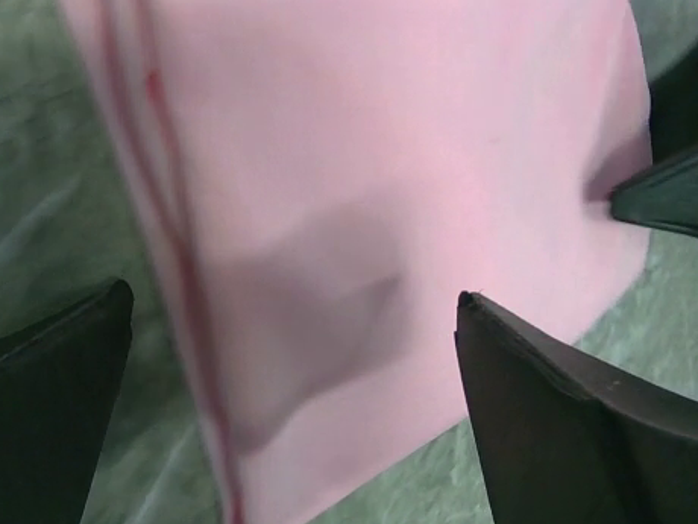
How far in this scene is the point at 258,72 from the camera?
0.480ft

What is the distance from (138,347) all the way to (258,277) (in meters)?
0.04

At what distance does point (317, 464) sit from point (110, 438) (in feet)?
0.19

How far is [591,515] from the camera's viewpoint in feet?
0.26

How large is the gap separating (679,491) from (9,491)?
0.302 ft

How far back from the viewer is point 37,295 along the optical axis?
13.7cm

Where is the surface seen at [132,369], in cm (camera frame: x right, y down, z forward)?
(-5.7, 2.8, 15.5)

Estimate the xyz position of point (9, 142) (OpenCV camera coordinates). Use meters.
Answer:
(-0.077, -0.027, 0.128)

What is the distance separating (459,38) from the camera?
19.1 cm

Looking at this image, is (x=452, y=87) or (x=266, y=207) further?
(x=452, y=87)

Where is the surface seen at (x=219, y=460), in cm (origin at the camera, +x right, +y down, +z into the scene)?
(-3.8, 5.8, 17.5)

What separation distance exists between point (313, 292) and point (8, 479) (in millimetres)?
90

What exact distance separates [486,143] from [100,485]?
15.8cm

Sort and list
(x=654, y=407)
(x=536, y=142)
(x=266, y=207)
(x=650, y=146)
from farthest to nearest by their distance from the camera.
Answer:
(x=650, y=146) → (x=536, y=142) → (x=266, y=207) → (x=654, y=407)

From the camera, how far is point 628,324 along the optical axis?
0.37m

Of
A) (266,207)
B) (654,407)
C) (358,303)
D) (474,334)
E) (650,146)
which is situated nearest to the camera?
(654,407)

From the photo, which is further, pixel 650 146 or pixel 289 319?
pixel 650 146

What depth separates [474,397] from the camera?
0.439 feet

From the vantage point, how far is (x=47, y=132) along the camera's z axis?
134 mm

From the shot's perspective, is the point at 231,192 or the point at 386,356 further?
the point at 386,356

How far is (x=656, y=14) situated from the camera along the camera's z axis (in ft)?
1.17

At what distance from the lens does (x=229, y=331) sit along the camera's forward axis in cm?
15.4

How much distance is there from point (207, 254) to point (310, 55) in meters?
0.06
